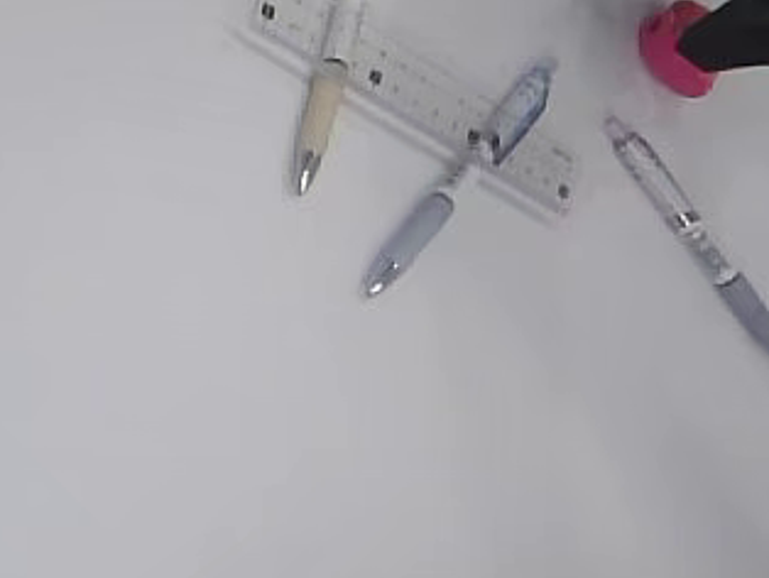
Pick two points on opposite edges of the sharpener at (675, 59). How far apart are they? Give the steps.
Real size ≈ 4.0 cm
Opposite edges: (669, 7), (679, 94)
Apparent size = √((679 - 669)² + (94 - 7)²) = 88 px
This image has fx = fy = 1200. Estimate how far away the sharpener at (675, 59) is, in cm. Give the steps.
Depth = focal length · real size / apparent size = 1200 · 4.0 / 88 = 54.5 cm
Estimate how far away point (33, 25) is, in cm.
42.4
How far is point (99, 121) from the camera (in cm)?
43.3
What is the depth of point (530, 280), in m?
0.53
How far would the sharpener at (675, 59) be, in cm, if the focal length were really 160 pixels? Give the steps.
Depth = focal length · real size / apparent size = 160 · 4.0 / 88 = 7.3 cm
